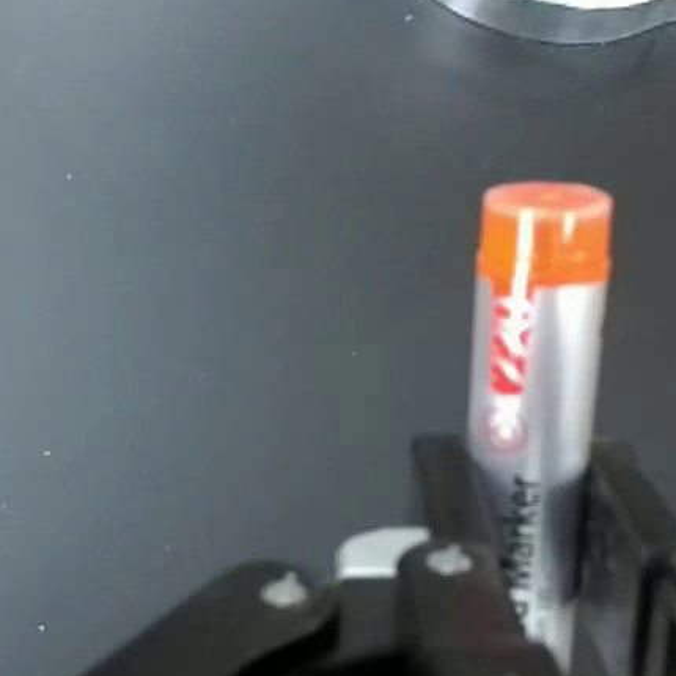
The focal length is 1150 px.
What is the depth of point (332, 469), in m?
0.341
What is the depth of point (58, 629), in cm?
30.5
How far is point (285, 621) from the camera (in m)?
0.116
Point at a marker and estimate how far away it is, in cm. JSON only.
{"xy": [538, 357], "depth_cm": 15.4}
